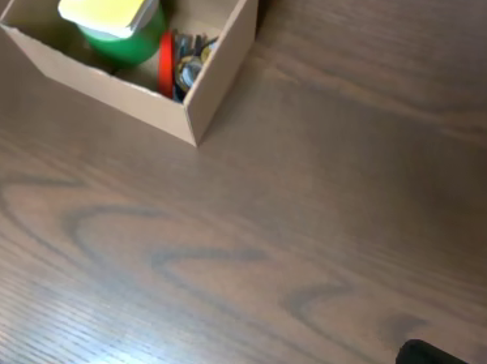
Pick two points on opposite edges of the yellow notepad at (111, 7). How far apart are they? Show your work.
Real size ≈ 7.2 cm
Opposite edges: (59, 7), (141, 7)
Apparent size = 141 - 59 = 82 px
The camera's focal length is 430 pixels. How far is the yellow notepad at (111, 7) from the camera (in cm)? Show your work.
Distance from the camera = focal length * real size / apparent size = 430 * 7.2 / 82 = 37.8 cm
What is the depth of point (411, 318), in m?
0.387
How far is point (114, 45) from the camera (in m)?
0.413
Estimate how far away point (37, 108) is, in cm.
46.2
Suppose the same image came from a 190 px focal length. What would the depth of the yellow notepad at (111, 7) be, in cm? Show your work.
Distance from the camera = focal length * real size / apparent size = 190 * 7.2 / 82 = 16.7 cm
